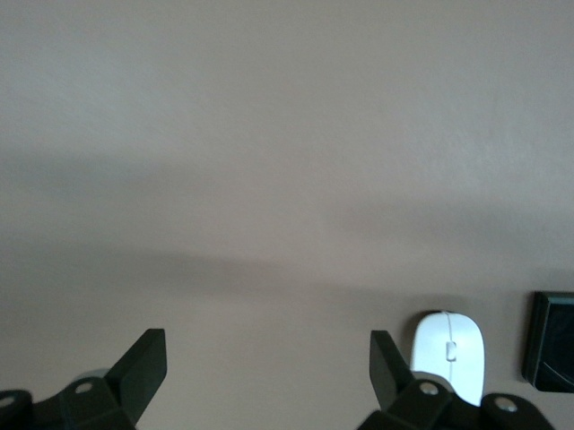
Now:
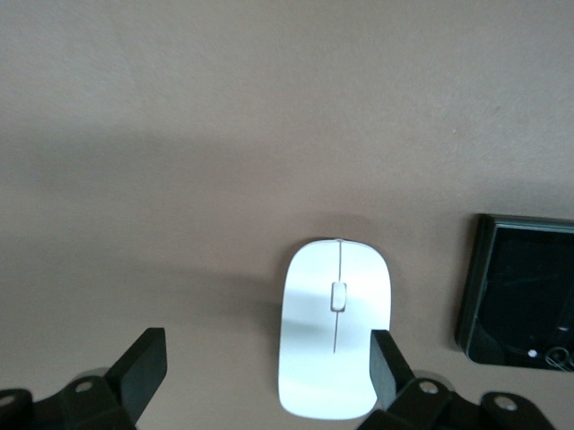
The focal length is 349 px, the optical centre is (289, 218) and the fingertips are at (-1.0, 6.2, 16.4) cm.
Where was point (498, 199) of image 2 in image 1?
[549, 281]
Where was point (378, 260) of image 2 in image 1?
[474, 326]
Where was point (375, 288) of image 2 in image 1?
[473, 344]
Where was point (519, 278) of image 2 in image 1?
[566, 334]
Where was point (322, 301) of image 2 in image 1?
[440, 354]
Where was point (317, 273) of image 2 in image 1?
[436, 336]
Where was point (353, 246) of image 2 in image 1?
[456, 317]
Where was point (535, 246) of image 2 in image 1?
out of view
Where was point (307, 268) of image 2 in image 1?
[429, 333]
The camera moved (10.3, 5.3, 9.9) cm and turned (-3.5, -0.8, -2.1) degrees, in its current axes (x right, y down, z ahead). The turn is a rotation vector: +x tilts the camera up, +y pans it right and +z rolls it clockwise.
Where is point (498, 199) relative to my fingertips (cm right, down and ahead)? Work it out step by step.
In image 1: (549, 281)
Lens distortion: small
Corrected for the turn = (549, 281) rotated by (3.5, 0.8, 2.1) degrees = (552, 269)
Parallax in y = 269 − 199 = 70 px
Pixels from centre = 269 − 218 = 51 px
Depth = (focal length × move down − pixels from centre × move ahead) / parallax = (349 × 5.3 − 51 × 9.9) / 70 = (1849.7 − 504.9) / 70 = 1344.8 / 70 = 19.2 cm
Right of the camera = (x − centre x) × depth / focal length = (498 − 289) × 19.2 / 349 = 11.5 cm
Down from the camera = (y − centre y) × depth / focal length = (199 − 218) × 19.2 / 349 = -1.0 cm
Offset = (right, down, depth) − fingertips = (11.5, -1.0, 19.2) − (-1.0, 6.2, 16.4) = (12.5, -7.2, 2.8) cm
Between the fingers? no
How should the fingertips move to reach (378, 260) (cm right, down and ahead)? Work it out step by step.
In image 1: (474, 326)
Lens distortion: small
Corrected for the turn = (474, 326) rotated by (3.5, 0.8, 2.1) degrees = (473, 310)
Parallax in x = 473 − 378 = 95 px
Pixels from centre = 473 − 289 = 184 px
Depth = (focal length × move right − pixels from centre × move ahead) / parallax = (349 × 10.3 − 184 × 9.9) / 95 = (3594.7 − 1821.6) / 95 = 1773.1 / 95 = 18.7 cm
Right of the camera = (x − centre x) × depth / focal length = (378 − 289) × 18.7 / 349 = 4.8 cm
Down from the camera = (y − centre y) × depth / focal length = (260 − 218) × 18.7 / 349 = 2.3 cm
Offset = (right, down, depth) − fingertips = (4.8, 2.3, 18.7) − (-1.0, 6.2, 16.4) = (5.8, -3.9, 2.3) cm
Between the fingers? no
